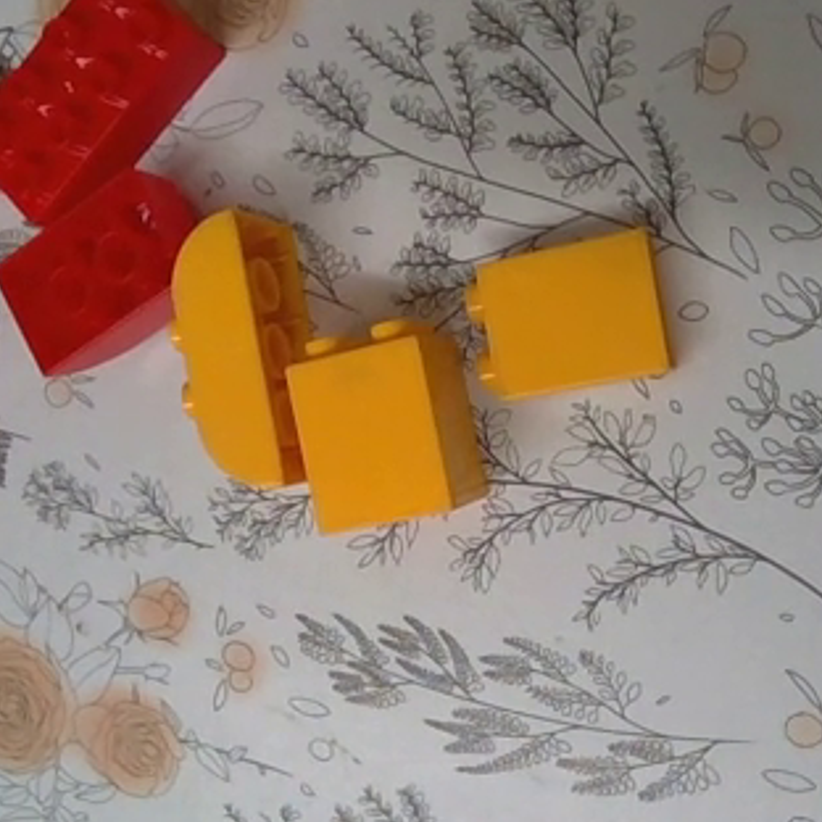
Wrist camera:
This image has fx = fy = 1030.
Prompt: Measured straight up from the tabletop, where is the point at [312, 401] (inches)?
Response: 1.2

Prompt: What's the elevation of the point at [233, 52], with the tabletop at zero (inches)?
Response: 0.0

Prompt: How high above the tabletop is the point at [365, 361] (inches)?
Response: 1.2

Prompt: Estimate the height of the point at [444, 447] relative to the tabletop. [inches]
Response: 1.1

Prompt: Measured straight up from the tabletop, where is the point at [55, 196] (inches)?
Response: 0.7

